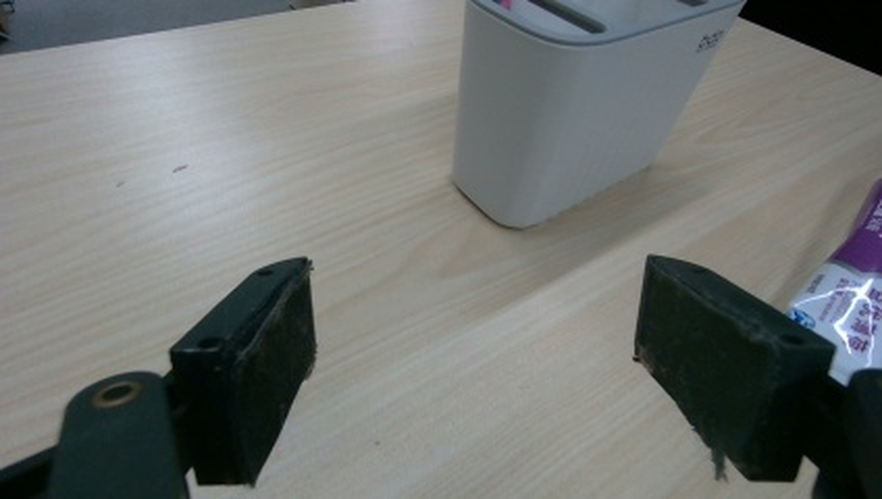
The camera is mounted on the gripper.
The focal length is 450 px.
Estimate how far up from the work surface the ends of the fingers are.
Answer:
Roughly 95 millimetres.
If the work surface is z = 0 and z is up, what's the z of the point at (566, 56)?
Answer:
Roughly 107 millimetres.
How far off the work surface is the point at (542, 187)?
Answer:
Roughly 36 millimetres.
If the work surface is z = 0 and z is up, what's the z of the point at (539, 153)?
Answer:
Roughly 58 millimetres.
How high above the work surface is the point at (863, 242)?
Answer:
Roughly 28 millimetres.
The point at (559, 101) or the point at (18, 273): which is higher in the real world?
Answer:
The point at (559, 101).
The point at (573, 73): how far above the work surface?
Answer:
Roughly 100 millimetres.
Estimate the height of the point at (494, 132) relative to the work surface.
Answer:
Roughly 57 millimetres.
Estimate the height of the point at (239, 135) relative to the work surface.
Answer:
Roughly 0 millimetres.
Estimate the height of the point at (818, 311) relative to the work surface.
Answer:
Roughly 17 millimetres.
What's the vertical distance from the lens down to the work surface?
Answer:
Roughly 183 millimetres.
